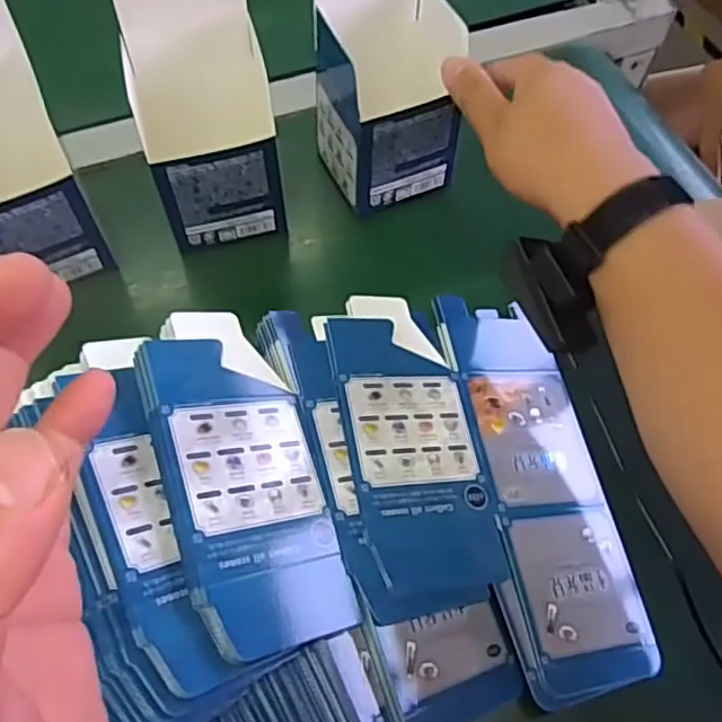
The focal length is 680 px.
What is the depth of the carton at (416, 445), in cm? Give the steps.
Opposite edges: (360, 296), (422, 593)
Real size ≈ 17.3 cm
Size in the image = sqrt((422 - 360)^2 + (593 - 296)^2) = 303 px
Depth = focal length * real size / size in the image = 680 * 17.3 / 303 = 38.8 cm
